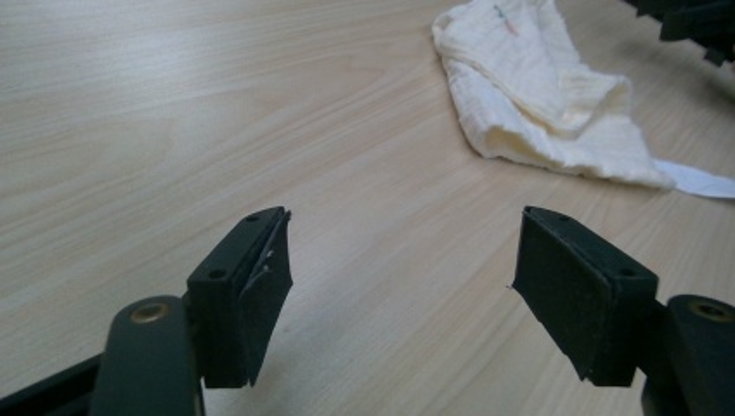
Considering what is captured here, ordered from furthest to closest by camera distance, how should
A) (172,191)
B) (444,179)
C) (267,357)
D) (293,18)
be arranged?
(293,18), (444,179), (172,191), (267,357)

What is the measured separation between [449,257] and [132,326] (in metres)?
0.13

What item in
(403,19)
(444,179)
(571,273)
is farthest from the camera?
(403,19)

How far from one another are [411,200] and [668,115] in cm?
27.9

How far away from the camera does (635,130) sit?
0.26 m

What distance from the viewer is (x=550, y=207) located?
8.11 inches

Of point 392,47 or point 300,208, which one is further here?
point 392,47

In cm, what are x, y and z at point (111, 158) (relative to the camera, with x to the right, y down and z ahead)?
(-10.6, -2.0, 15.6)

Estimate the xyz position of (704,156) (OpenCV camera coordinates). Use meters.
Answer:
(0.263, -0.039, 0.289)

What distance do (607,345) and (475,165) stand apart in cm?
15.2

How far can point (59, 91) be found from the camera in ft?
0.56

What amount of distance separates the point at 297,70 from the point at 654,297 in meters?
0.21

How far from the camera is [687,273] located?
20.4cm

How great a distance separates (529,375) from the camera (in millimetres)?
146

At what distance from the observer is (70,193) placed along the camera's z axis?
0.14m

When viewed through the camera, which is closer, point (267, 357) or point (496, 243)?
point (267, 357)

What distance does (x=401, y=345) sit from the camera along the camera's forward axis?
140 mm

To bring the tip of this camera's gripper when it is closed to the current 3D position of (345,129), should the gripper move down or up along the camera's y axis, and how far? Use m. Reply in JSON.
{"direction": "up", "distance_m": 0.049}

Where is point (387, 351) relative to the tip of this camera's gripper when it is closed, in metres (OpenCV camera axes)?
(-0.003, 0.046, 0.025)

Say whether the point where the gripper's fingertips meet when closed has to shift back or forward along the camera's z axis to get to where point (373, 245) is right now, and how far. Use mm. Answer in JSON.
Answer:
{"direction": "forward", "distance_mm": 51}

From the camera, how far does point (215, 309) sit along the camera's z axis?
6.6cm

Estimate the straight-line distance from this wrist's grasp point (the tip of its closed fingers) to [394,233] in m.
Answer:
0.06

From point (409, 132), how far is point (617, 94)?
0.483 ft

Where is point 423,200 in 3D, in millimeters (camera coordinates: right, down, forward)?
(29, -4, 186)

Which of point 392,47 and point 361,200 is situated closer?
point 361,200

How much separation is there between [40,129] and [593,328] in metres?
0.21

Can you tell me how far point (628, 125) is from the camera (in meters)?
0.26
